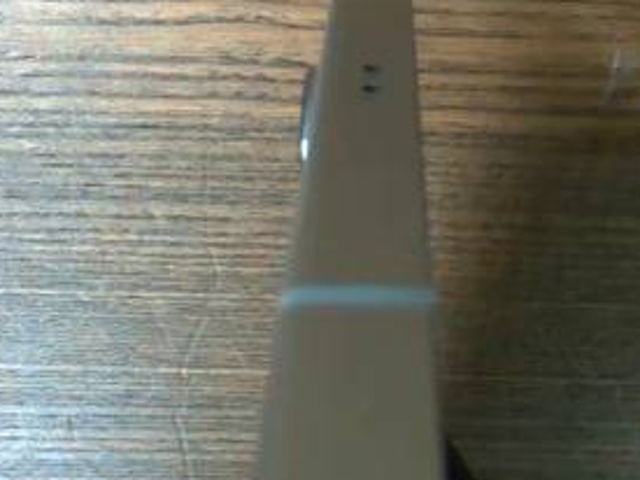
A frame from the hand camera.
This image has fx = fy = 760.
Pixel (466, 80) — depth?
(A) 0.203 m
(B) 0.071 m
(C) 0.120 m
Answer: (C)
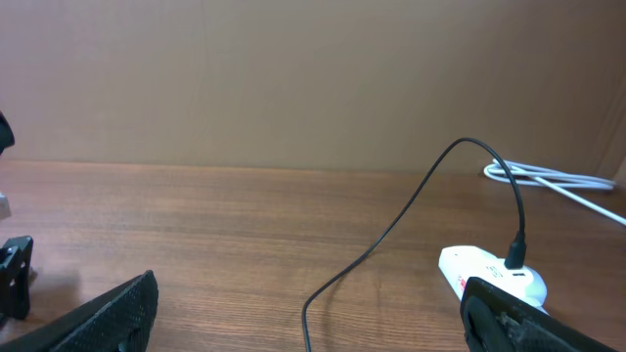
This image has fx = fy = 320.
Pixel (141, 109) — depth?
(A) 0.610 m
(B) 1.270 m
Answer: (A)
